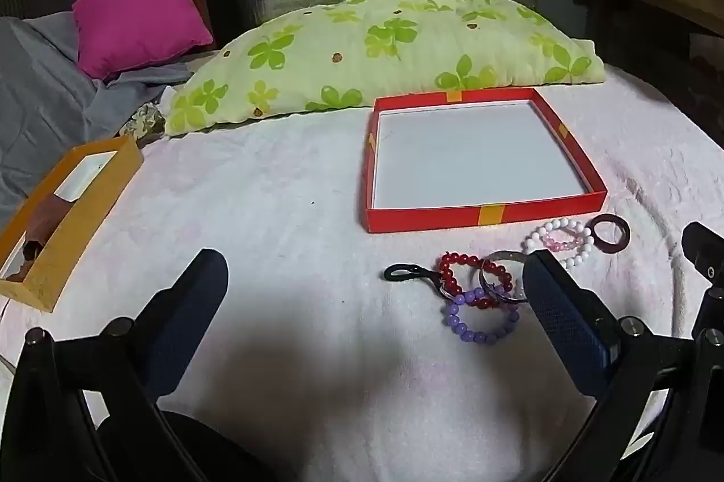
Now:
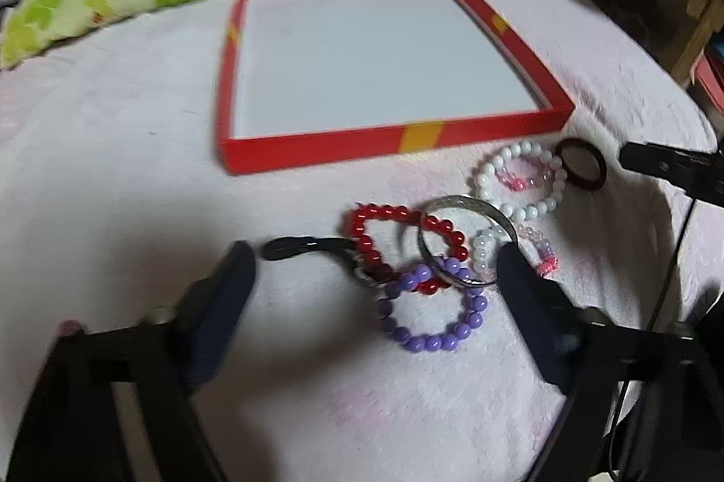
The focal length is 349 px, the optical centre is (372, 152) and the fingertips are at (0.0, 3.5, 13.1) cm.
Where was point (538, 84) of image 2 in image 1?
[586, 175]
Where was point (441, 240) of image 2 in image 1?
[496, 278]
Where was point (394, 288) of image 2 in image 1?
[461, 301]
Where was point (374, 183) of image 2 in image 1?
[460, 243]
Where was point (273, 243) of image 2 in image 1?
[391, 270]
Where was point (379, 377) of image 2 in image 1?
[443, 356]
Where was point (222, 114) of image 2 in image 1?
[364, 194]
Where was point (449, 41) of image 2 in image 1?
[525, 146]
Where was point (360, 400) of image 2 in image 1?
[428, 368]
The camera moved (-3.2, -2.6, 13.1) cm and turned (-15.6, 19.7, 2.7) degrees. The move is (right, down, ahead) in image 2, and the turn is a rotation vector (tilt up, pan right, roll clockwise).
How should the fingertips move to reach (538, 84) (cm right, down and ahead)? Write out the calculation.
In image 1: (586, 175)
Lens distortion: too large to triangulate
Estimated depth ~ 28.8 cm
Right of the camera ~ 15.2 cm
Down from the camera ~ -6.2 cm
Offset = (right, down, depth) - fingertips = (15.2, -6.2, 28.8) - (0.0, 3.5, 13.1) = (15.2, -9.7, 15.7) cm
Between the fingers? no
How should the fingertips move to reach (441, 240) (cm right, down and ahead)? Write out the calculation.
In image 1: (496, 278)
Lens distortion: too large to triangulate
Estimated depth ~ 20.1 cm
Right of the camera ~ 4.1 cm
Down from the camera ~ 5.3 cm
Offset = (right, down, depth) - fingertips = (4.1, 5.3, 20.1) - (0.0, 3.5, 13.1) = (4.1, 1.8, 7.0) cm
Between the fingers? no
